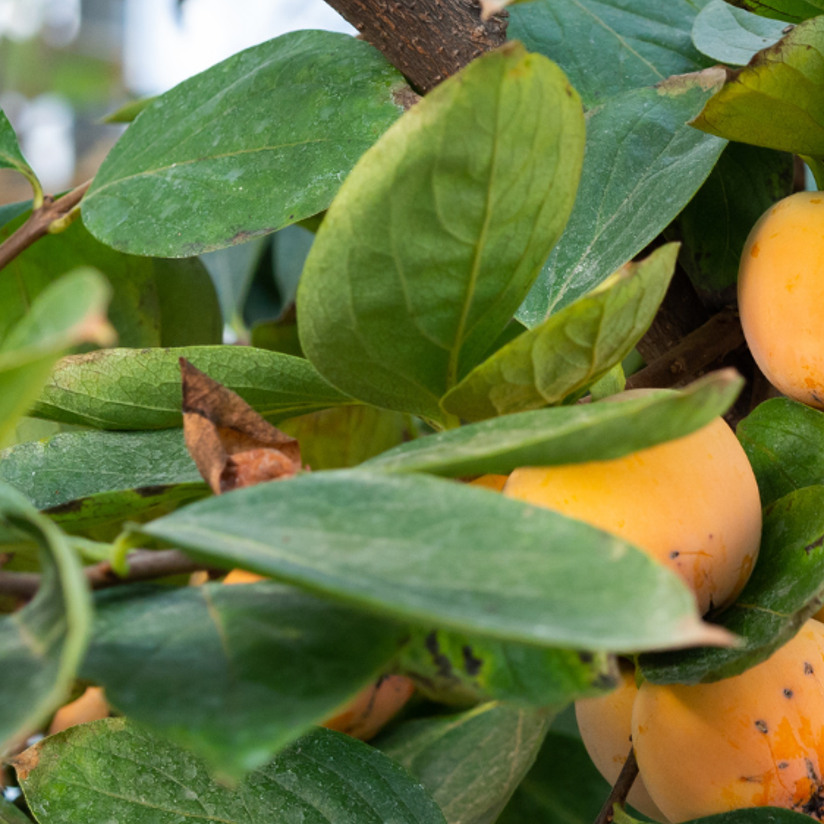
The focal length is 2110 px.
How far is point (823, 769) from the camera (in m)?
0.548
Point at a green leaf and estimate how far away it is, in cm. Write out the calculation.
Pixel: (427, 568)
Edges: (145, 528), (691, 607)
Apparent size = sqrt((691 - 145)**2 + (607 - 528)**2) = 552 px
Real size ~ 10.8 cm
Distance = focal length * real size / apparent size = 2110 * 10.8 / 552 = 41.3 cm
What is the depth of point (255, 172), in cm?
59.0
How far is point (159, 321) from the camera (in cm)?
75.2
